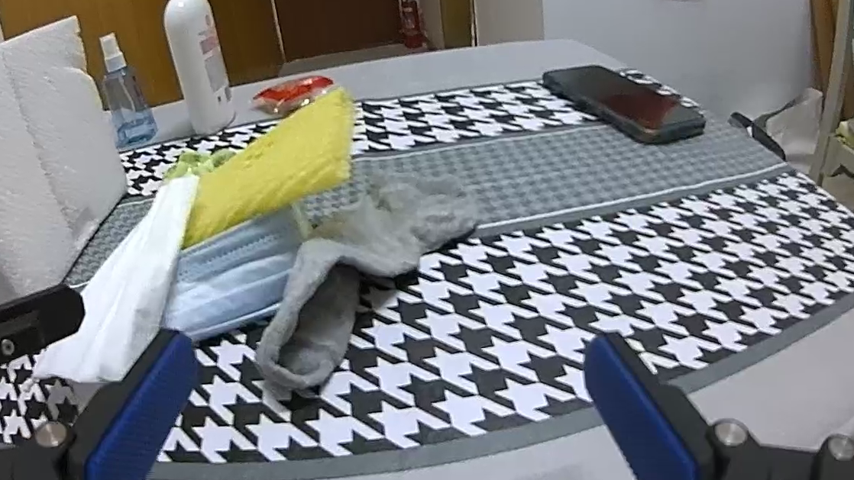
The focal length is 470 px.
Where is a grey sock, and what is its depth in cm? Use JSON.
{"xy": [398, 221], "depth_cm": 25.2}
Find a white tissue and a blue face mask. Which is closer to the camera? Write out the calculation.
White tissue: pixel (127, 294), depth ≈ 18.7 cm
Blue face mask: pixel (228, 284), depth ≈ 20.9 cm
Compare the depths: 18.7 < 20.9
Answer: white tissue
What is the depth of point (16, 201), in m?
0.222
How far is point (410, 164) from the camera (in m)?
0.337
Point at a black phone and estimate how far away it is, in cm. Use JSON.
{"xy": [640, 111], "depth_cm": 34.0}
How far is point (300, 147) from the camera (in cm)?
21.8
